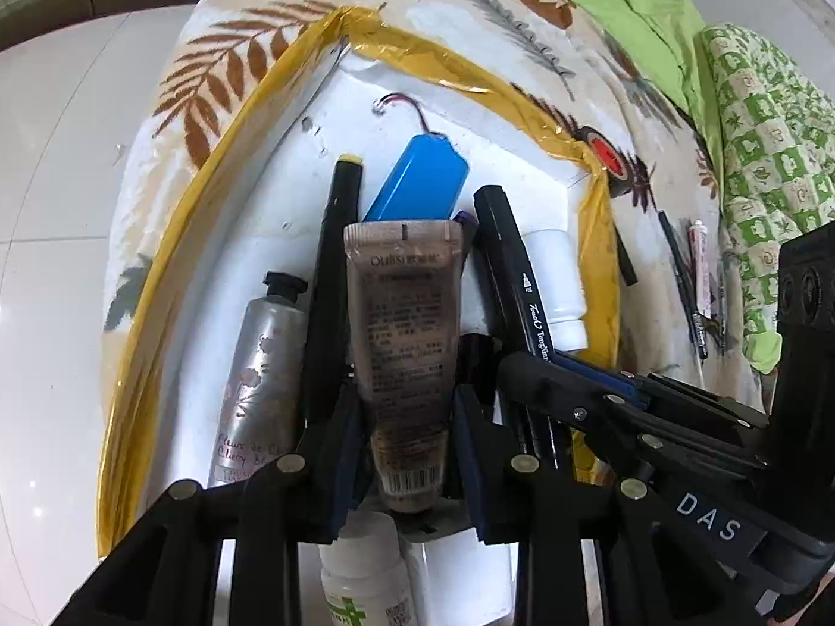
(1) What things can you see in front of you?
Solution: I can see a white box edged with yellow tape holding tubes, markers, white bottles and a blue object with wires, with patterned fabric around it.
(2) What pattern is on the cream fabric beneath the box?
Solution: It has a print of leaves, including brown fern-like fronds.
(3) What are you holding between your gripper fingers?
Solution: A brownish squeeze tube
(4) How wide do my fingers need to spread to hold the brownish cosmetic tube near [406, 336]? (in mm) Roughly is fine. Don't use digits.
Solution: thirty millimetres
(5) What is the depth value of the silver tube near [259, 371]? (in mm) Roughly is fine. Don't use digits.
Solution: one hundred twenty millimetres
